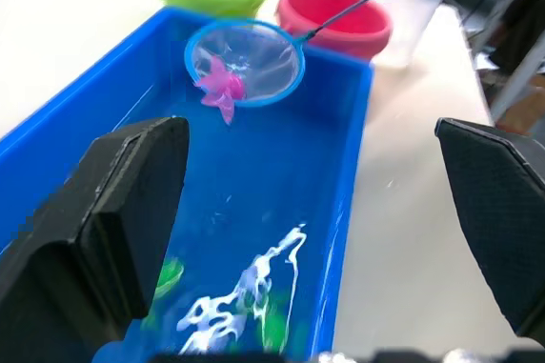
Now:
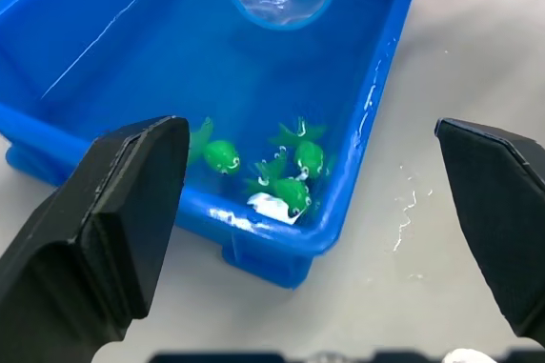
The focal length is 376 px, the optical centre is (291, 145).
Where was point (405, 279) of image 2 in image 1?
out of view
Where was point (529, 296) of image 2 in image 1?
on the gripper
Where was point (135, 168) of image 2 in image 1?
on the gripper
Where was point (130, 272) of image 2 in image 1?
on the gripper
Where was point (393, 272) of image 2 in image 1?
out of view
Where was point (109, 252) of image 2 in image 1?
on the gripper
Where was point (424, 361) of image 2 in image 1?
on the gripper
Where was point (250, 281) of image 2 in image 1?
out of view
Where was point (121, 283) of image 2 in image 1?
on the gripper
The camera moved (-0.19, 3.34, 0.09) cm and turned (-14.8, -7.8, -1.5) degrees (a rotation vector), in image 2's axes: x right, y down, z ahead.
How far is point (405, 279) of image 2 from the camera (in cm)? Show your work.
In image 1: out of view, so can't triangulate
Depth by eye ≈ 21.0 cm
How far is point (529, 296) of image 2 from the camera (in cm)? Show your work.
In image 1: it moves with the camera, so can't triangulate
Depth by eye ≈ 6.7 cm
